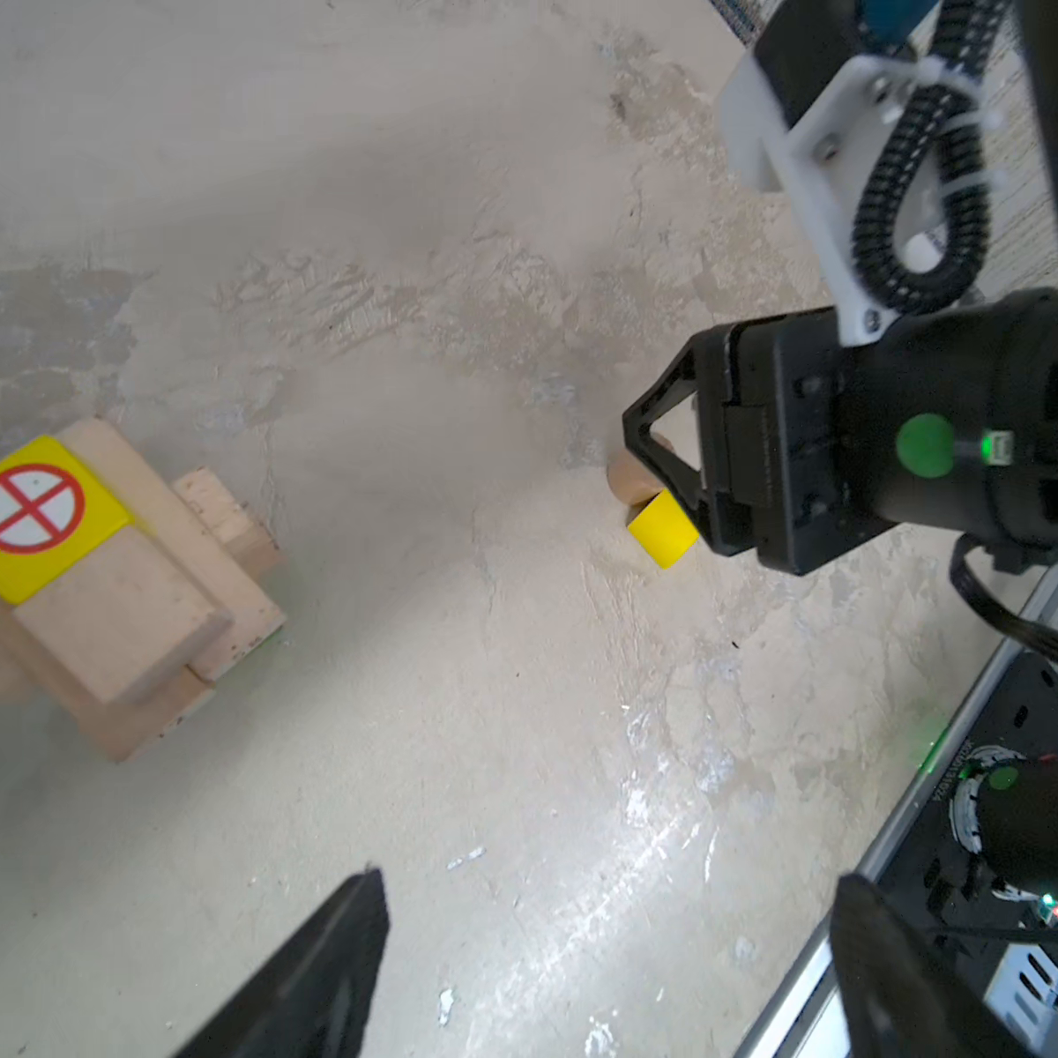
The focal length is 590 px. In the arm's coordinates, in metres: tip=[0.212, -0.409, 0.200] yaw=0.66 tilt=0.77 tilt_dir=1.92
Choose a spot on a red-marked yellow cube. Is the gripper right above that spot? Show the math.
Red-marked yellow cube: pixel (26, 517)
Where the gripper would land: (483, 740)
Error right in the image ≈ -0.121 m
Error up in the image ≈ 0.060 m
Image right, in the arm's axes = (cos(yaw), sin(yaw)) = (cos(0.66), sin(0.66)) = (0.790, 0.613)
Image up, in the arm's axes = (-sin(yaw), cos(yaw)) = (-0.613, 0.790)
Move = error right × image right + error up × image up = -0.121 × (0.790, 0.613) + 0.060 × (-0.613, 0.790) = (-0.132, -0.027) m
New position = tip + move = (0.212, -0.409) + (-0.132, -0.027) = (0.080, -0.436) m
Distance to move = √((-0.132)² + (-0.027)²) = 0.135 m
Lined up (within 0.02 m)? 0.135 ≥ 0.02, so no
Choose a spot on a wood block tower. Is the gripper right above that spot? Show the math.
Wood block tower: pixel (98, 584)
Where the gripper would land: (483, 740)
Error right in the image ≈ -0.104 m
Error up in the image ≈ 0.045 m
Image right, in the arm's axes = (cos(yaw), sin(yaw)) = (cos(0.66), sin(0.66)) = (0.790, 0.613)
Image up, in the arm's axes = (-sin(yaw), cos(yaw)) = (-0.613, 0.790)
Move = error right × image right + error up × image up = -0.104 × (0.790, 0.613) + 0.045 × (-0.613, 0.790) = (-0.110, -0.028) m
New position = tip + move = (0.212, -0.409) + (-0.110, -0.028) = (0.102, -0.437) m
Distance to move = √((-0.110)² + (-0.028)²) = 0.114 m
Lined up (within 0.02 m)? 0.114 ≥ 0.02, so no
